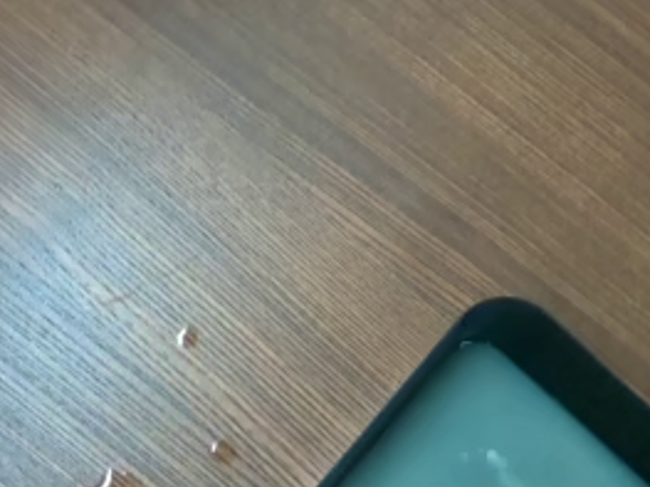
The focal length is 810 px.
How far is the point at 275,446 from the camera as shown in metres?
0.315

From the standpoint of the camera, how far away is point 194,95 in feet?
1.196

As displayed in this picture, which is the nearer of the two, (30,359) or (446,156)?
(30,359)

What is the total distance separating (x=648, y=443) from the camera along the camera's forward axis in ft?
1.043

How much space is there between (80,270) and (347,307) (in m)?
0.109

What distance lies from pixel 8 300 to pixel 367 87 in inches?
7.12

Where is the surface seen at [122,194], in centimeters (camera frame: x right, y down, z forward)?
(-8.3, -2.0, 34.3)

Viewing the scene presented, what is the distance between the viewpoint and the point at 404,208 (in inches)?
14.18

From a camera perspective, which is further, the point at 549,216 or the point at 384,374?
the point at 549,216

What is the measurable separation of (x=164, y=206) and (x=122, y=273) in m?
0.034

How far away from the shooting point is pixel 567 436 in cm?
32.9

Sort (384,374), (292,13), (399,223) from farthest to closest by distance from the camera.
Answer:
(292,13), (399,223), (384,374)

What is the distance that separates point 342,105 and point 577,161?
0.381 feet

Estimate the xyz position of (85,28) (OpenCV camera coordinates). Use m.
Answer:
(-0.104, -0.094, 0.368)

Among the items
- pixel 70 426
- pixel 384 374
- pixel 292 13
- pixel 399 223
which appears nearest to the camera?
pixel 70 426

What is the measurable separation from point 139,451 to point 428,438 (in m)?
0.114

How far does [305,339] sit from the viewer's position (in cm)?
33.2

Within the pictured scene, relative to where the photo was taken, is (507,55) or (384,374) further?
(507,55)

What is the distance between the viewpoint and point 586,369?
327 millimetres

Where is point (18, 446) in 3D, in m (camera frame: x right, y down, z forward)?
(-0.113, 0.076, 0.302)

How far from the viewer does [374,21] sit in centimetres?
39.3

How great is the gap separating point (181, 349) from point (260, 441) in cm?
4.8

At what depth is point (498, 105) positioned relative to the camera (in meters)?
0.388
